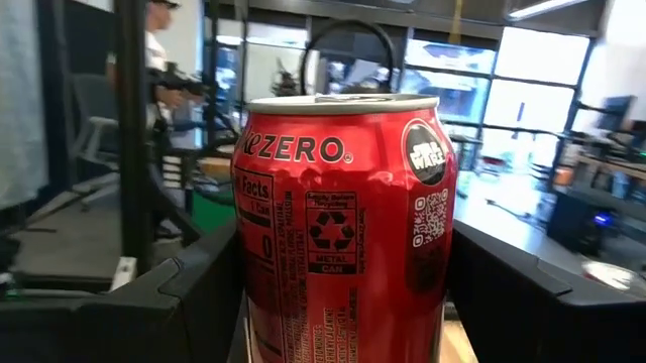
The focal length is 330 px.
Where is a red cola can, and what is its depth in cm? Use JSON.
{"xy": [344, 169], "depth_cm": 6.9}
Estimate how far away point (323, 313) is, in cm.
7.8
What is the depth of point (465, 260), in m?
0.09
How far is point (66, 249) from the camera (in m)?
2.14
